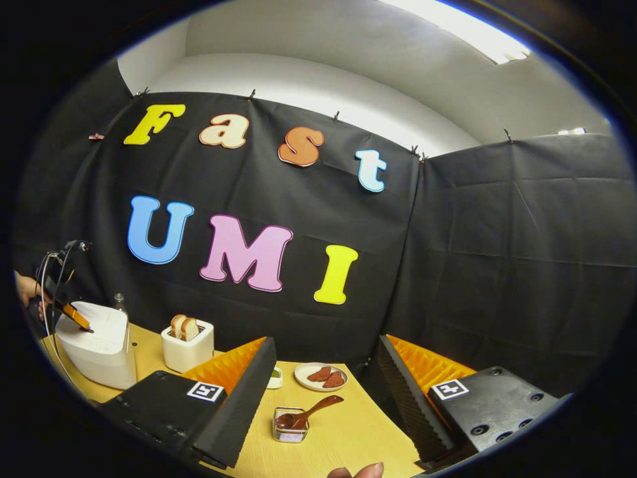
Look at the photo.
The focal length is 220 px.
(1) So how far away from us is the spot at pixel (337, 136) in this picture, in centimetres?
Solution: 100.5
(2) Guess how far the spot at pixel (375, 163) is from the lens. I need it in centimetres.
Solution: 105.4
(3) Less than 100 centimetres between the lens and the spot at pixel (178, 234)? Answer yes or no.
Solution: Yes
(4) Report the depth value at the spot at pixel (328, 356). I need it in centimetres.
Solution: 89.6
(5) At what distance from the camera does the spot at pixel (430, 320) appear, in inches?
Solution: 31.4
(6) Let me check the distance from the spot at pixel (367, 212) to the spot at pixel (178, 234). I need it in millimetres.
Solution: 891
